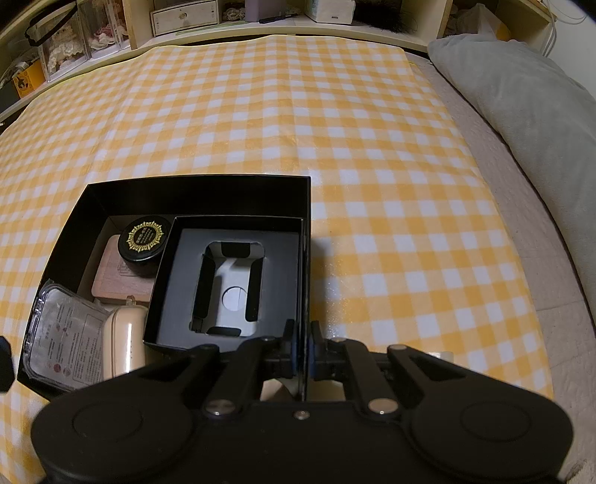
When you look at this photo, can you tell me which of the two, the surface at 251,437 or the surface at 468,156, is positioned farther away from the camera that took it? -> It would be the surface at 468,156.
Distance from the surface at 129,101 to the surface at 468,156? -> I get 51.9 cm.
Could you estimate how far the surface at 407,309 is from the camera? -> Estimated at 21.0 cm.
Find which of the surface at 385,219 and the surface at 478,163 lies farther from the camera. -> The surface at 478,163 is the more distant one.
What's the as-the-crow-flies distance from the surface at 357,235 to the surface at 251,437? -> My estimate is 21.1 cm.
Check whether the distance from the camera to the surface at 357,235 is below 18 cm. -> No.
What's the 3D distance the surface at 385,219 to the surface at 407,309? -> approx 8.9 cm
